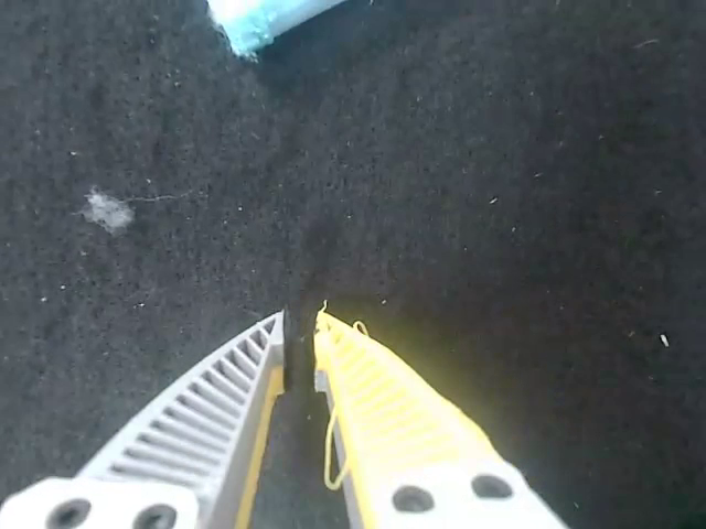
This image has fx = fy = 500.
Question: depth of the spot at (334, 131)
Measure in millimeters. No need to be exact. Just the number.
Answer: 168

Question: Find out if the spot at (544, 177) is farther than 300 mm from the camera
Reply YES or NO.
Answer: NO

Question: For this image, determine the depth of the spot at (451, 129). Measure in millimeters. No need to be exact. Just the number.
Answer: 161

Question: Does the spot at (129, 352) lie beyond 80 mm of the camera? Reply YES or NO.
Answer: YES

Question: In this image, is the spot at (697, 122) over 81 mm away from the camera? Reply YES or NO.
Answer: YES

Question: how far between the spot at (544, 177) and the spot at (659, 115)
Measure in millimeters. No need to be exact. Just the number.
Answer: 39

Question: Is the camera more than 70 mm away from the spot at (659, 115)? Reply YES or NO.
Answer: YES

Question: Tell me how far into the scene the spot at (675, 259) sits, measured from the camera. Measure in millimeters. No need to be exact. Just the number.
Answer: 141

